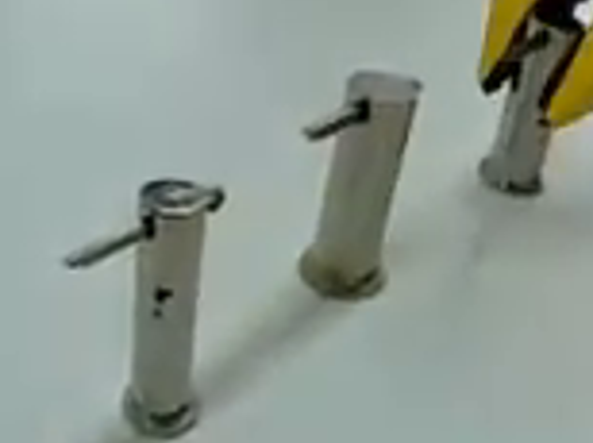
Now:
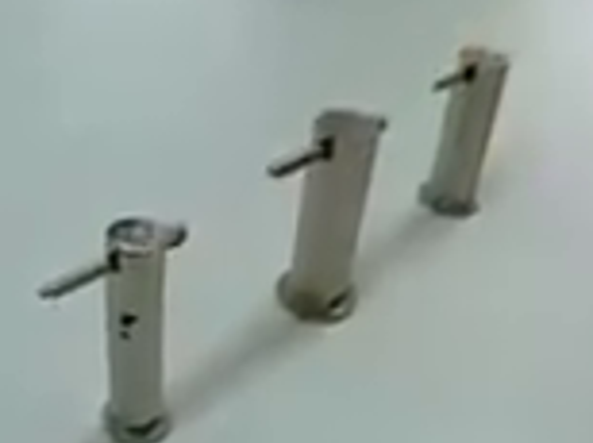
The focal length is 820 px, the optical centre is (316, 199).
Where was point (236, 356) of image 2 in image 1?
[259, 337]
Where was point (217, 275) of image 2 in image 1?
[230, 253]
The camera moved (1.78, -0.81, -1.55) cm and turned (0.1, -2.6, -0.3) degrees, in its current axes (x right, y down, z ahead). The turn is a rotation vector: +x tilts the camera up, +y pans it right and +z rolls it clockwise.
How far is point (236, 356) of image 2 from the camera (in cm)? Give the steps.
In image 1: (259, 337)
Lens distortion: small
Without the rotation = (259, 337) rotated by (-0.1, 2.6, 0.3) degrees = (296, 338)
Disparity in x = 296 - 236 = 60 px
Pixels from centre = 296 - 316 = -20 px
Depth = (focal length * move right - pixels from centre * move ahead) / disparity = (820 * 1.78 - (-20) * (-1.55)) / 60 = (1459.6 - 31) / 60 = 1428.6 / 60 = 23.8 cm
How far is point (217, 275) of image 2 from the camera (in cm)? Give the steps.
In image 1: (230, 253)
Lens distortion: small
Without the rotation = (230, 253) rotated by (-0.1, 2.6, 0.3) degrees = (267, 254)
Disparity in x = 267 - 217 = 50 px
Pixels from centre = 267 - 316 = -49 px
Depth = (focal length * move right - pixels from centre * move ahead) / disparity = (820 * 1.78 - (-49) * (-1.55)) / 50 = (1459.6 - 75.95) / 50 = 1383.65 / 50 = 27.7 cm
